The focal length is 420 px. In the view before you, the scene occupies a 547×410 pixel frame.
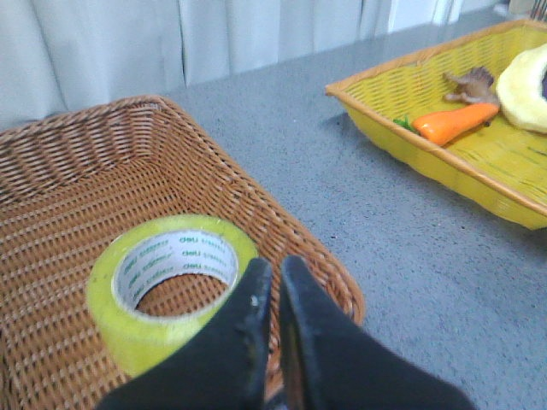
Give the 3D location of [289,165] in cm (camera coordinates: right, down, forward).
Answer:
(1.7, -2.6, 47.2)

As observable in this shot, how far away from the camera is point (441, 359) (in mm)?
298

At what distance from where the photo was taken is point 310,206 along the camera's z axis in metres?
0.42

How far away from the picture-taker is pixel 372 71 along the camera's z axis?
50.5 cm

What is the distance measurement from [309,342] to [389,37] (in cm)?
79.4

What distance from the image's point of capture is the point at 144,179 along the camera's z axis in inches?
16.54

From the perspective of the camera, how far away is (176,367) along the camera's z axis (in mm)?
61

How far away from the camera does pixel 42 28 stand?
1.601 feet

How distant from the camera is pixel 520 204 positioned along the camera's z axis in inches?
13.38

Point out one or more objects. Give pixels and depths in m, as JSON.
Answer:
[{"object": "tape", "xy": [172, 286], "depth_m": 0.325}]

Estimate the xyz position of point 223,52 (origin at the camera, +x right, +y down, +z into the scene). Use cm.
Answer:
(-7.4, -19.9, 62.1)

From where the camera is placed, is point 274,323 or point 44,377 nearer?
point 274,323

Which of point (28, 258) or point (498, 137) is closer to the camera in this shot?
point (28, 258)

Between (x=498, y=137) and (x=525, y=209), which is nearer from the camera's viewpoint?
(x=525, y=209)

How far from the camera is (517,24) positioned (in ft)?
2.08

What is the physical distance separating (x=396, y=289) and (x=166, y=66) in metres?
0.41

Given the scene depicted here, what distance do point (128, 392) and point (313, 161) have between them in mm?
434

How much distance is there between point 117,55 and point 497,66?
528 millimetres
